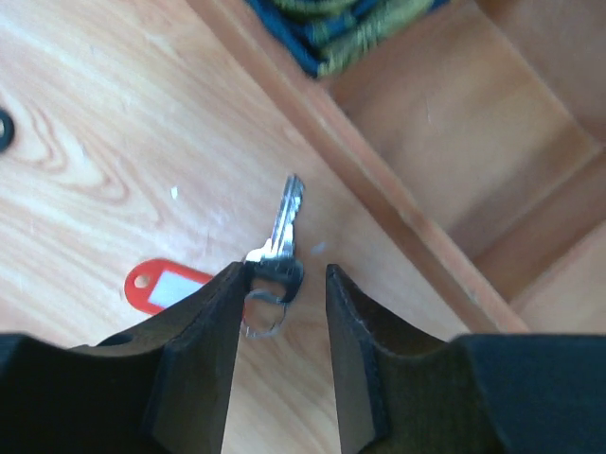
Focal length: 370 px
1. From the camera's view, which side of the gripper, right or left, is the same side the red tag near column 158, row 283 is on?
Left
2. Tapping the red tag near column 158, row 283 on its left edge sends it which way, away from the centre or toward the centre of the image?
Toward the centre
